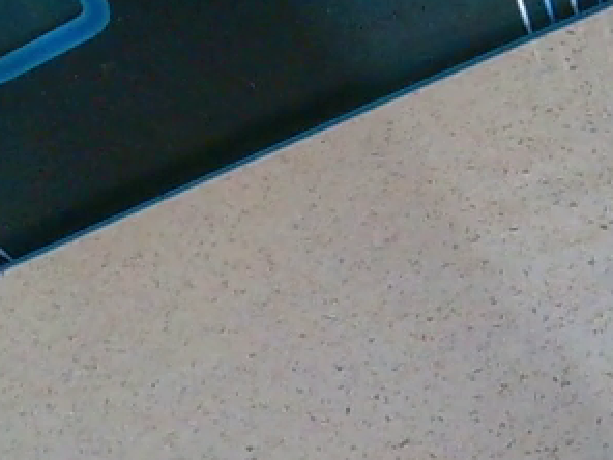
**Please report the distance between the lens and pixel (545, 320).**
about 47.4 cm

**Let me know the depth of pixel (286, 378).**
about 54.0 cm

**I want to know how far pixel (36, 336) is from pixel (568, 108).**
about 45.5 cm

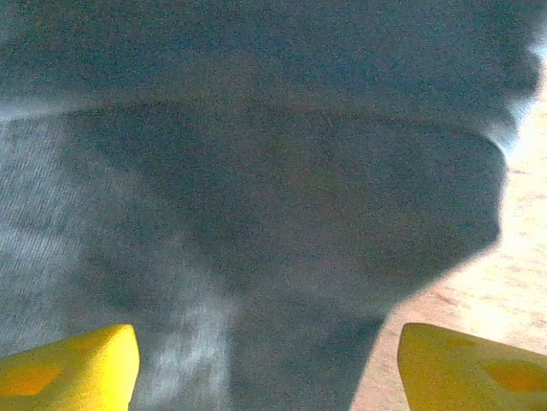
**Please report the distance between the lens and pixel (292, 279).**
about 13.1 cm

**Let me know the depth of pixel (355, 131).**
about 11.7 cm

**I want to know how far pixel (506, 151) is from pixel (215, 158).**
about 9.7 cm

